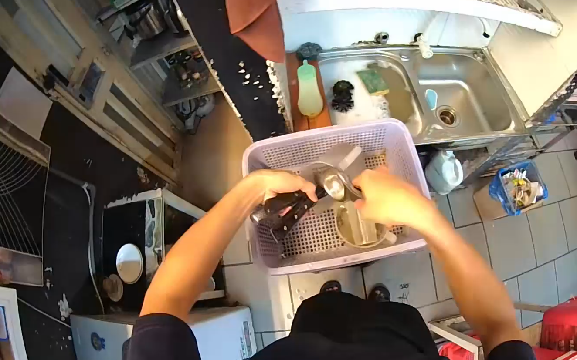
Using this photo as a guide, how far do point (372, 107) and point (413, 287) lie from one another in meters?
1.09

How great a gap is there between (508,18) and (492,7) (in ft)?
0.21

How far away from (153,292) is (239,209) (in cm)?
18.5

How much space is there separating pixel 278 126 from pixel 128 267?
872mm

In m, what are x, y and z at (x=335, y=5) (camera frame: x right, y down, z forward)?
(0.081, -0.361, 0.461)

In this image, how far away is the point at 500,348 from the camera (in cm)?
20.9

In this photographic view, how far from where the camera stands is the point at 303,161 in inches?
24.56

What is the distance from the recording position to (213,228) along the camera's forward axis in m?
0.38

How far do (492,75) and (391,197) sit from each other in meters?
0.94

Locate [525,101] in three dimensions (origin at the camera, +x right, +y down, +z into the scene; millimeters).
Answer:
(1043, -394, 816)

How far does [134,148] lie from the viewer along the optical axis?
1.54 meters

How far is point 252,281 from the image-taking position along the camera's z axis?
1469 millimetres

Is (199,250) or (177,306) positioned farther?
(199,250)

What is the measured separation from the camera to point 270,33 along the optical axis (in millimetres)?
360

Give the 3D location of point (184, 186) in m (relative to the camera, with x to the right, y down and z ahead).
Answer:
(-0.866, 0.041, 2.109)

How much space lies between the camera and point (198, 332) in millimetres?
884

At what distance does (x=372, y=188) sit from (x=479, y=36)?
1017 mm

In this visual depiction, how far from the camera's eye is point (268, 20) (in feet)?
1.12

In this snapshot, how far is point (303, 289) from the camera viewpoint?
1494 millimetres
